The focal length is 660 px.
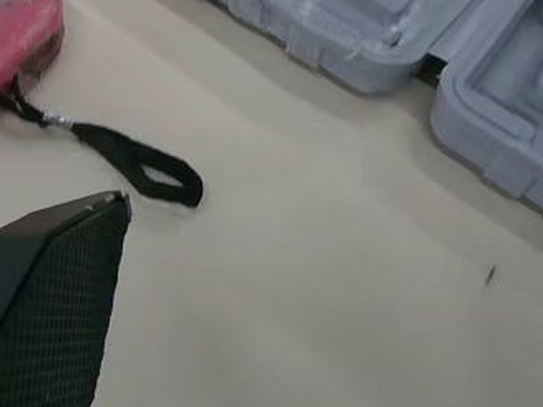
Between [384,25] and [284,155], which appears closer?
[284,155]

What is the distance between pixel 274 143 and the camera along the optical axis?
195 millimetres

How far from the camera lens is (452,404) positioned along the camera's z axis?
16.1 cm

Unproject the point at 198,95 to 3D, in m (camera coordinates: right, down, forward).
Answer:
(-0.023, -0.033, 0.201)

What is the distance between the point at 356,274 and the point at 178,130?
0.067m

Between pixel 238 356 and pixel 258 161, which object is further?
pixel 258 161

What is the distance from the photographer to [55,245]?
0.250 ft

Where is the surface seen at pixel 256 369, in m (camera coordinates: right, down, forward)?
(-0.004, 0.039, 0.159)

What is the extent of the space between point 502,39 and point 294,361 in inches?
5.22

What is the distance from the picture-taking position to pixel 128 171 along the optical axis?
18.0cm

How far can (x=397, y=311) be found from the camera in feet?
0.563

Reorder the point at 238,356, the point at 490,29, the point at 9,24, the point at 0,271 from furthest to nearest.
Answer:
the point at 490,29, the point at 9,24, the point at 238,356, the point at 0,271

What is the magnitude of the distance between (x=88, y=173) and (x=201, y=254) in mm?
39

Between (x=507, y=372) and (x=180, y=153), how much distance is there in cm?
10.6

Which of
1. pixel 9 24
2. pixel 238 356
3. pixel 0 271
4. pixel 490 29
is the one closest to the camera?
pixel 0 271

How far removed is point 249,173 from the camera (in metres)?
0.188

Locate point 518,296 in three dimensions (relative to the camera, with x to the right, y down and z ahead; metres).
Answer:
(0.068, 0.026, 0.179)

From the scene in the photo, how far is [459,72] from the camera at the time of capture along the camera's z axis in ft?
0.645

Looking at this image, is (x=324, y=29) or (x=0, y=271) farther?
(x=324, y=29)

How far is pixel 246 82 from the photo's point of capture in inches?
8.14

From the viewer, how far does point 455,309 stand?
0.570 ft

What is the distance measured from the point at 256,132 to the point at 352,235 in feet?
0.142
